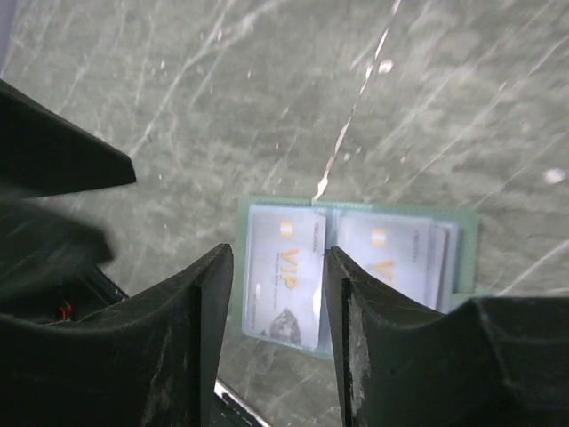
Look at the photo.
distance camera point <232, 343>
26.8cm

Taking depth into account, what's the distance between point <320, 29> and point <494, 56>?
11.2cm

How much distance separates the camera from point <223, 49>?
28.2cm

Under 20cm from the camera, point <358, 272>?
yep

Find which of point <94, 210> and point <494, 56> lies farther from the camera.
point <94, 210>

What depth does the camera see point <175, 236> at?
30.1cm

